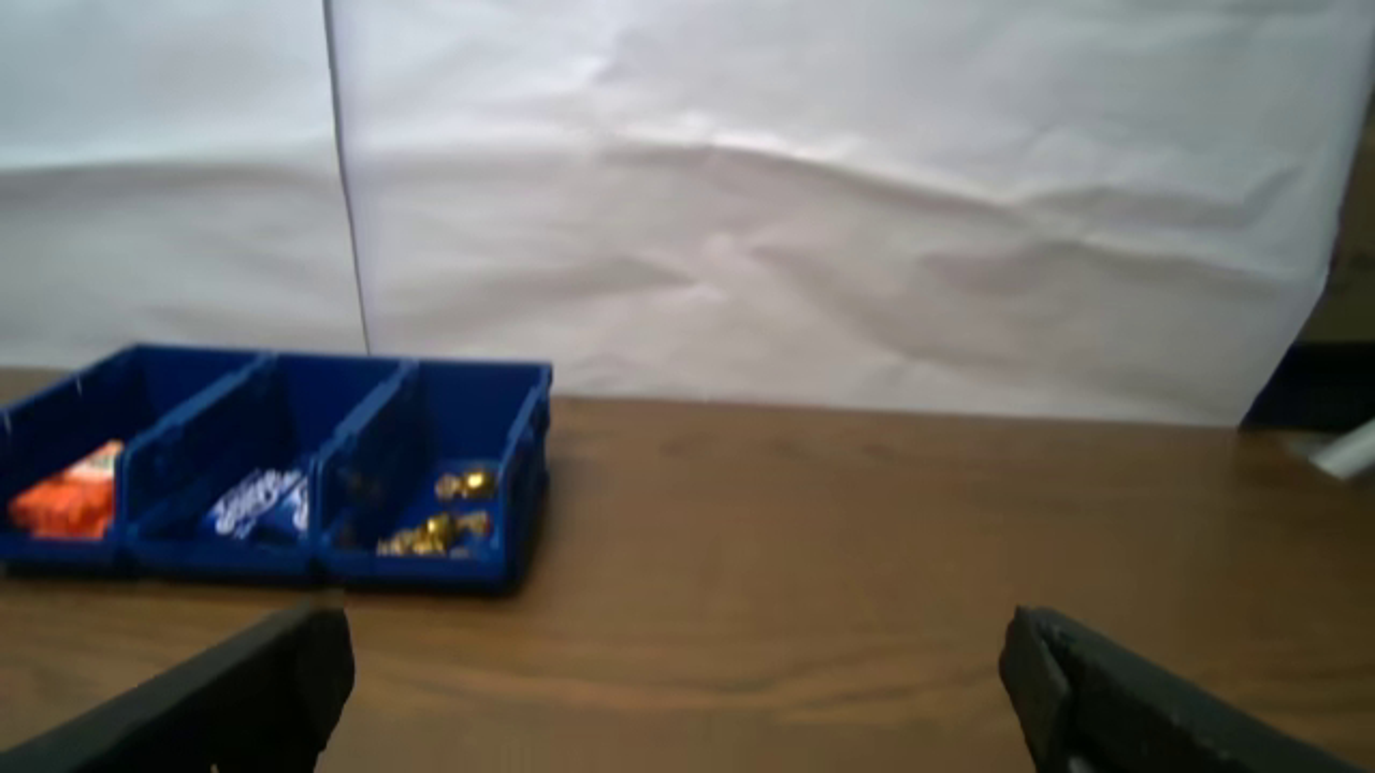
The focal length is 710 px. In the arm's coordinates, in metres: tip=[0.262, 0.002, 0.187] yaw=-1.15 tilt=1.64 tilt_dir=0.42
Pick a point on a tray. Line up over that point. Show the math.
Tray: at (516, 464)
Spot straight below the gripper: below the image
Error right in the image ≈ -0.092 m
Error up in the image ≈ 0.259 m
Image right, in the arm's axes = (cos(yaw), sin(yaw)) = (cos(-1.15), sin(-1.15)) = (0.408, -0.913)
Image up, in the arm's axes = (-sin(yaw), cos(yaw)) = (0.913, 0.408)
Move = error right × image right + error up × image up = -0.092 × (0.408, -0.913) + 0.259 × (0.913, 0.408) = (0.199, 0.190) m
Target = tip + move = (0.262, 0.002) + (0.199, 0.190) = (0.461, 0.192) m
Length of the move = √(0.199² + 0.190²) = 0.275 m
Lined up before moving (within 0.02 m)? 0.275 ≥ 0.02, so no
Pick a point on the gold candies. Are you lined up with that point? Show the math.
Gold candies: at (439, 524)
Spot straight below the gripper: below the image
Error right in the image ≈ -0.143 m
Error up in the image ≈ 0.266 m
Image right, in the arm's axes = (cos(yaw), sin(yaw)) = (cos(-1.15), sin(-1.15)) = (0.408, -0.913)
Image up, in the arm's axes = (-sin(yaw), cos(yaw)) = (0.913, 0.408)
Move = error right × image right + error up × image up = -0.143 × (0.408, -0.913) + 0.266 × (0.913, 0.408) = (0.185, 0.239) m
Target = tip + move = (0.262, 0.002) + (0.185, 0.239) = (0.447, 0.241) m
Length of the move = √(0.185² + 0.239²) = 0.302 m
Lined up (within 0.02 m)? 0.302 ≥ 0.02, so no
